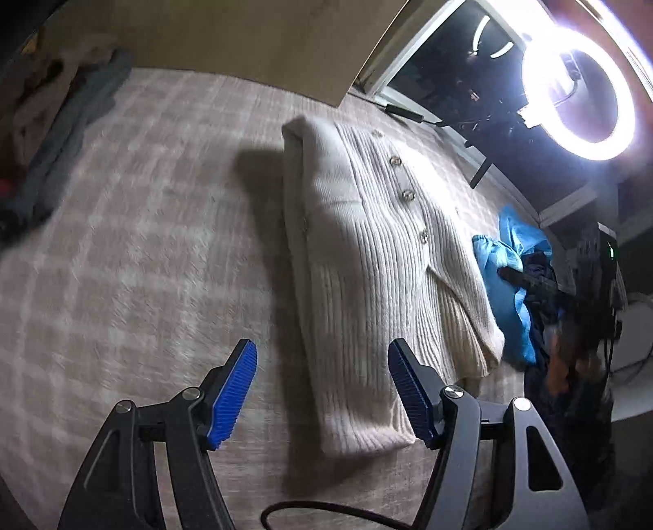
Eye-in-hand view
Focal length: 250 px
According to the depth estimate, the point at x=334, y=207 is 151 mm from the camera.
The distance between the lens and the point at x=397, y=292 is 142 mm.
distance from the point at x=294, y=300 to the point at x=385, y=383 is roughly 79 mm
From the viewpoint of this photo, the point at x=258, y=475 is 115 mm away.
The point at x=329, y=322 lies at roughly 140 mm from the camera.
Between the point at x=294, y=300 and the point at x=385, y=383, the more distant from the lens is the point at x=294, y=300.
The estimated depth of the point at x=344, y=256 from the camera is 144 mm.
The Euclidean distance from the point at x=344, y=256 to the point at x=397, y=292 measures 37 mm.
